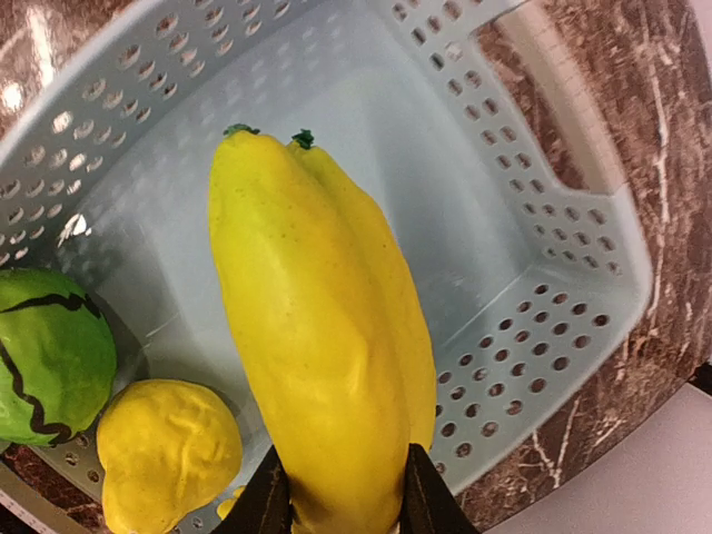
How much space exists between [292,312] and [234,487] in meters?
0.210

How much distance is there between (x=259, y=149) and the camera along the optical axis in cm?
6.6

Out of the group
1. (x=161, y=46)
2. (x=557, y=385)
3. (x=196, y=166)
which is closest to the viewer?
(x=161, y=46)

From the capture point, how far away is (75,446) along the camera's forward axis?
0.153m

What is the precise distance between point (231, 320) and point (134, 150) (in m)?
0.133

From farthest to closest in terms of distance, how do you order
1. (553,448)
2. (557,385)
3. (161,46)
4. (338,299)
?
(553,448)
(557,385)
(161,46)
(338,299)

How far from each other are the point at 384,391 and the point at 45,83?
212mm

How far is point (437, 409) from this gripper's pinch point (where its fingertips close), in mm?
103

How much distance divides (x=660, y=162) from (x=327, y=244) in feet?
1.046

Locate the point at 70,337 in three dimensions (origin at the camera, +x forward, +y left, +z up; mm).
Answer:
(119, 106, -27)

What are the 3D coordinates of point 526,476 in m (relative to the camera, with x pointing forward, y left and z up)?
(0.280, -0.162, -0.187)

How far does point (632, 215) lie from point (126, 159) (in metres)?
0.227

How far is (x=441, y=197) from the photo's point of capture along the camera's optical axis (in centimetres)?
19.4

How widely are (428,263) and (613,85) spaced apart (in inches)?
7.67

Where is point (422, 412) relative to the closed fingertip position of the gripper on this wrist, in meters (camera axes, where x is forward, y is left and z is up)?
(0.006, -0.021, 0.012)

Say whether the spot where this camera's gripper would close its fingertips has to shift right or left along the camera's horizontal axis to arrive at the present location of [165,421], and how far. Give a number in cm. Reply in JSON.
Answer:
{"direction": "left", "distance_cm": 8.1}

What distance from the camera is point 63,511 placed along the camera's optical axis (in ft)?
0.642

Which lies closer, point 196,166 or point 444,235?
point 196,166

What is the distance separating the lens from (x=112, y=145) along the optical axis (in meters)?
0.136

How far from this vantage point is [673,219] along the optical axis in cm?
24.8

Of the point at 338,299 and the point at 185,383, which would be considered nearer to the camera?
the point at 338,299

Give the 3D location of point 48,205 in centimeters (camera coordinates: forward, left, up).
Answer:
(12.5, 12.5, 2.6)

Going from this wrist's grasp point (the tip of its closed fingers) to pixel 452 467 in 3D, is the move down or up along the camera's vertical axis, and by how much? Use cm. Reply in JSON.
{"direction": "down", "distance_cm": 3.7}

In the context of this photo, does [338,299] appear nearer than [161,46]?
Yes

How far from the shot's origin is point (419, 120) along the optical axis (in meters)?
0.182

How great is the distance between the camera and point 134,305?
0.174 metres

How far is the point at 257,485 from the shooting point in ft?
0.231
